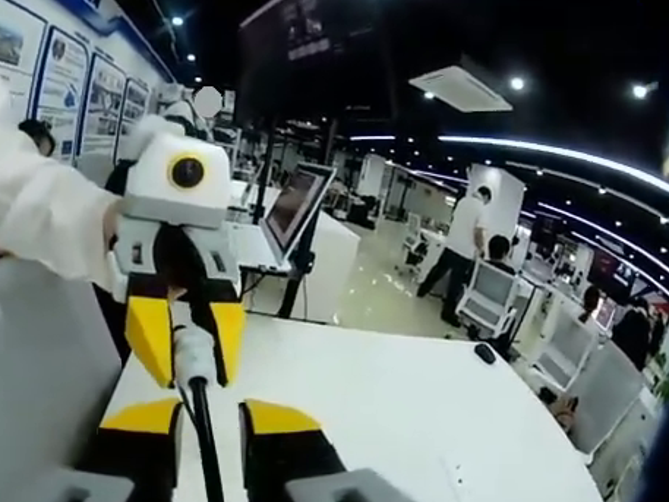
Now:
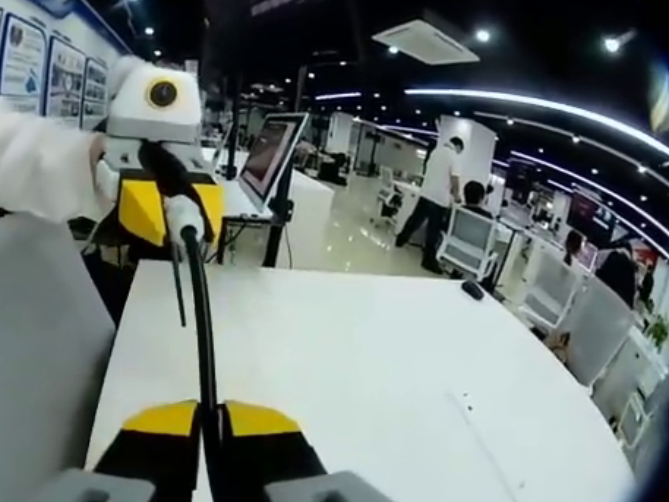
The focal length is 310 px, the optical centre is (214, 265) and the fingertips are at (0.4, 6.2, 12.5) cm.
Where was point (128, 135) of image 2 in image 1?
[145, 216]
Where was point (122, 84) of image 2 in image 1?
[143, 152]
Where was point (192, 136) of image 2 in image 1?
[217, 219]
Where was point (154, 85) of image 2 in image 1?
[177, 162]
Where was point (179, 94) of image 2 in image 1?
[205, 173]
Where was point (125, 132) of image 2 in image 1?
[142, 212]
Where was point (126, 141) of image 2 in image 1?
[143, 223]
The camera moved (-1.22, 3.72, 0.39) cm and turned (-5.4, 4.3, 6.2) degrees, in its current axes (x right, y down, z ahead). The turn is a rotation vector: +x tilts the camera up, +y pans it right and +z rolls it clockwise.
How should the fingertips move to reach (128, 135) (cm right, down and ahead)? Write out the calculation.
Same point in image 1: (145, 216)
Lens distortion: too large to triangulate
Depth: about 23.7 cm
Right of the camera: about -7.2 cm
Down from the camera: about -10.9 cm
From the fingertips = (right, down, depth) - fingertips = (-7.2, -10.9, 23.7) - (0.4, 6.2, 12.5) = (-7.6, -17.1, 11.2) cm
If I closed now, would that point be between the fingertips? no
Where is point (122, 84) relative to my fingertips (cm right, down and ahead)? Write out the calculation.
Same point in image 1: (143, 152)
Lens distortion: too large to triangulate
Depth: about 22.1 cm
Right of the camera: about -7.8 cm
Down from the camera: about -15.3 cm
From the fingertips = (right, down, depth) - fingertips = (-7.8, -15.3, 22.1) - (0.4, 6.2, 12.5) = (-8.2, -21.5, 9.6) cm
If I closed now, would that point be between the fingertips? no
